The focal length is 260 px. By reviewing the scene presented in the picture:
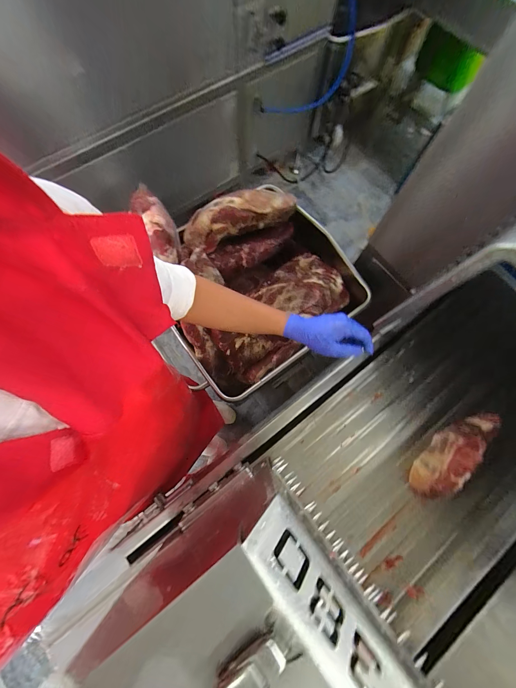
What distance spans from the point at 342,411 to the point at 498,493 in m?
0.33

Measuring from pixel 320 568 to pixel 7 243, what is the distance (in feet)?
1.20

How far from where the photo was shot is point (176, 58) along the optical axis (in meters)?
0.71

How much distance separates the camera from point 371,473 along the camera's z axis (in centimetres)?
52.1

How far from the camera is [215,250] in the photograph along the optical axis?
788 millimetres

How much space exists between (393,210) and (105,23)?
3.040ft

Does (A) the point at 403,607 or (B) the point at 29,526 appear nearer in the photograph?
(B) the point at 29,526

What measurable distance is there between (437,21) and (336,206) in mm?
772

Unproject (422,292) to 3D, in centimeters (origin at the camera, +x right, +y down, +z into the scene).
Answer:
(25.1, -7.9, 39.3)

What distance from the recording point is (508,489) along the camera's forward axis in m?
0.50

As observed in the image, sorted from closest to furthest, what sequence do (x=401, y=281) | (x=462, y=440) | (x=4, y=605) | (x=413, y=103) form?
(x=4, y=605) → (x=462, y=440) → (x=401, y=281) → (x=413, y=103)

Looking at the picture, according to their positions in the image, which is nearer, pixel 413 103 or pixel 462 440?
pixel 462 440

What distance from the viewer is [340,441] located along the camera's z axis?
0.53 meters

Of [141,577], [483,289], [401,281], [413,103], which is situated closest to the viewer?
[141,577]

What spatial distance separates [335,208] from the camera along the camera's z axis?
5.295ft

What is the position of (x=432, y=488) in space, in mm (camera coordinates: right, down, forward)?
(315, 262, 465)

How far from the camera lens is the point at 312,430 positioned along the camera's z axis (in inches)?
21.19

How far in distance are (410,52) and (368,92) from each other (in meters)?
0.18

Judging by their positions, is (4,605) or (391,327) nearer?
(4,605)

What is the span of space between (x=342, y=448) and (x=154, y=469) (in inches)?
14.18

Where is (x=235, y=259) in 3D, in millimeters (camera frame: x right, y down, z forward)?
(-72, -270, 823)

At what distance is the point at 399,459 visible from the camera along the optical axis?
525mm

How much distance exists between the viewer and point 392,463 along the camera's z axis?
1.718 feet
